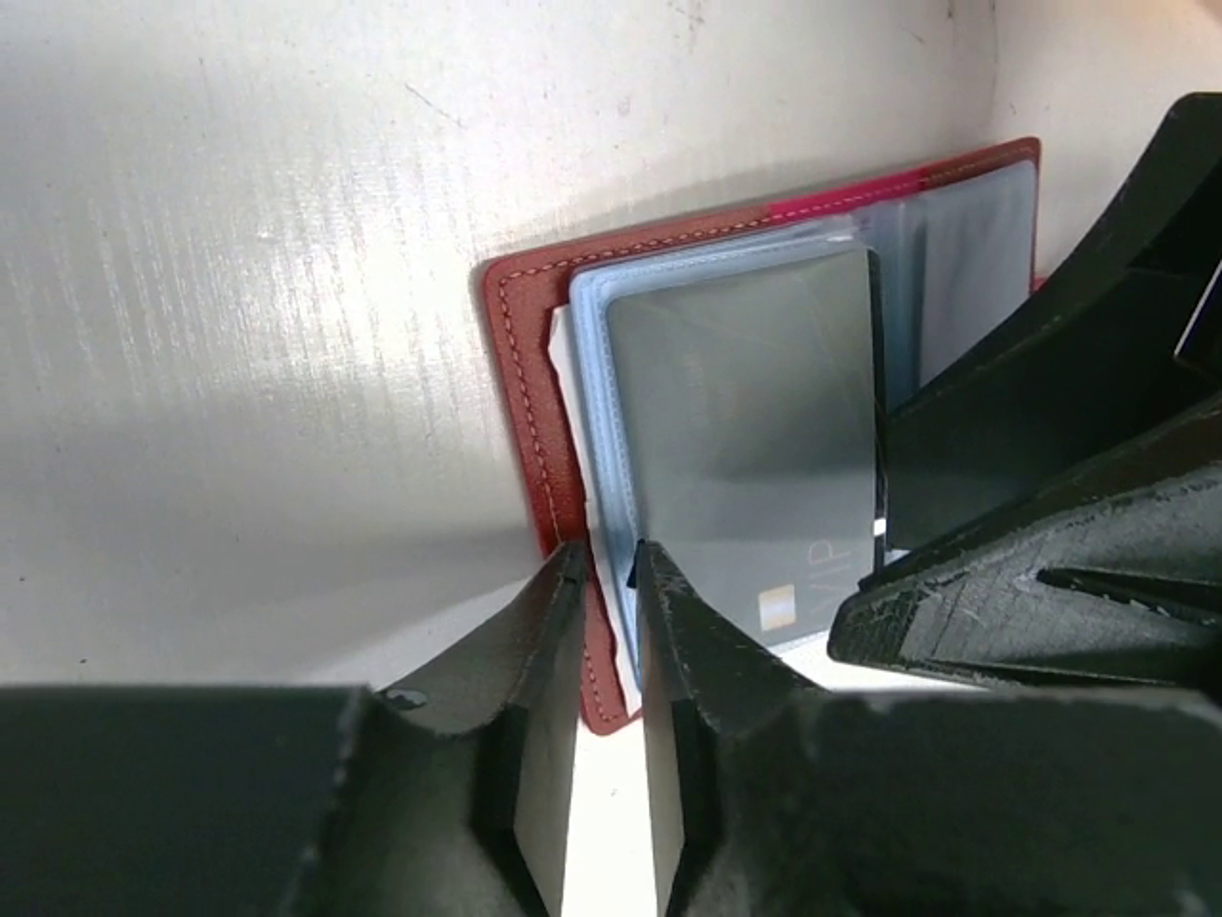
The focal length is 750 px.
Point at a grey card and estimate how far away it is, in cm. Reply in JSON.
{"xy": [745, 371], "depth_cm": 15.3}
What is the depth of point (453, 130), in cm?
12.4
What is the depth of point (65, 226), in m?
0.100
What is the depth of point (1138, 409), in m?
0.156
